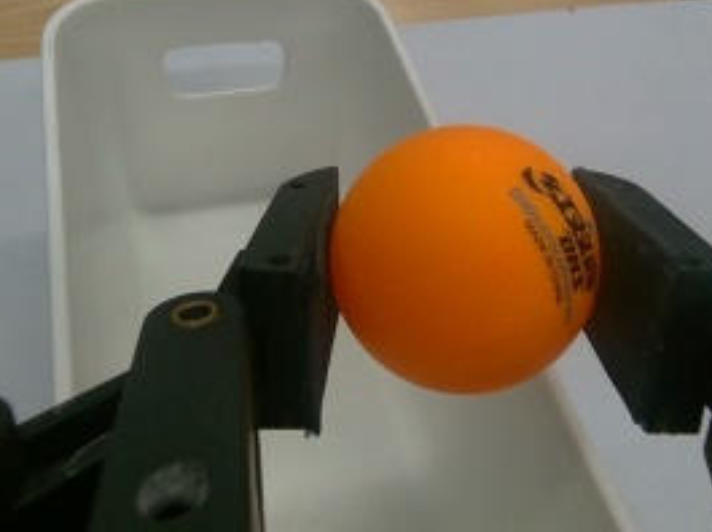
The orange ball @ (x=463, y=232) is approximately 4 cm in width.
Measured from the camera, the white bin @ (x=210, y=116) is 22 cm away.
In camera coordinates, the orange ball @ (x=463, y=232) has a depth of 8 cm.
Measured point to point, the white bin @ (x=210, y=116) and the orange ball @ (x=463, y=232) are 16 cm apart.
